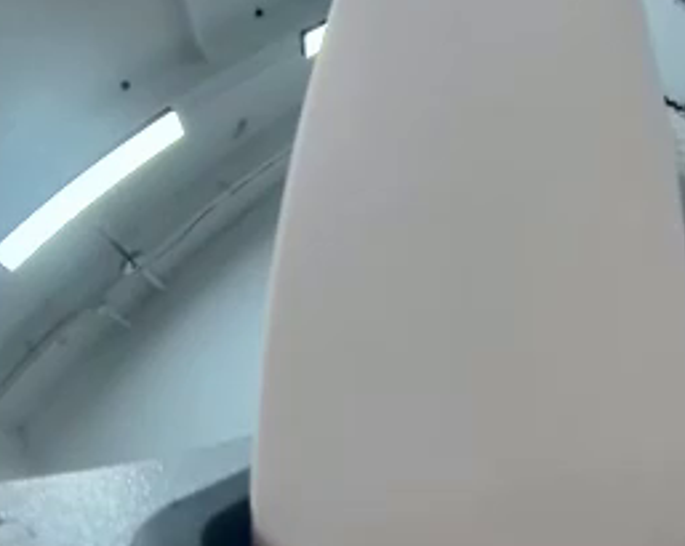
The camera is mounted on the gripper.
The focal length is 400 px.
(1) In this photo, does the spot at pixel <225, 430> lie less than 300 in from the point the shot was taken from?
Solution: Yes.
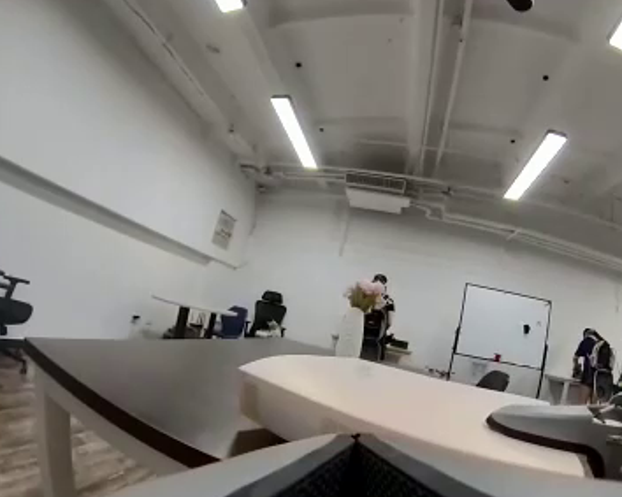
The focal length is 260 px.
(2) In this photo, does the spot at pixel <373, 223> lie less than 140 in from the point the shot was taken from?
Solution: No.
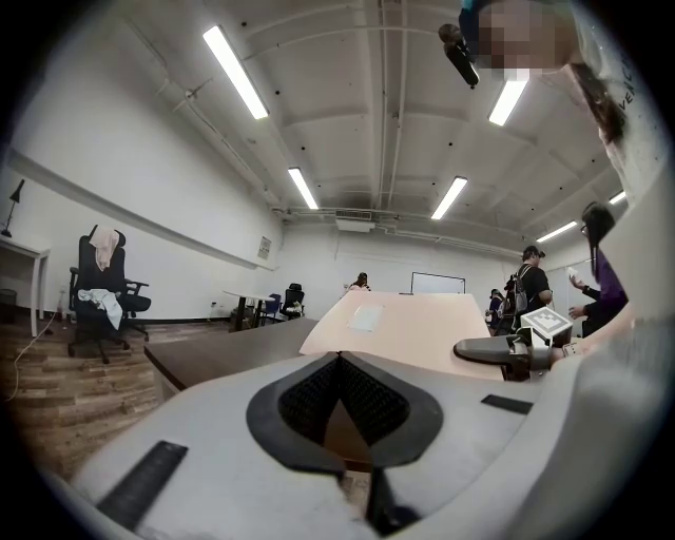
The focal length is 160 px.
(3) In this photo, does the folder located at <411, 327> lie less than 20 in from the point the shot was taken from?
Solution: Yes.
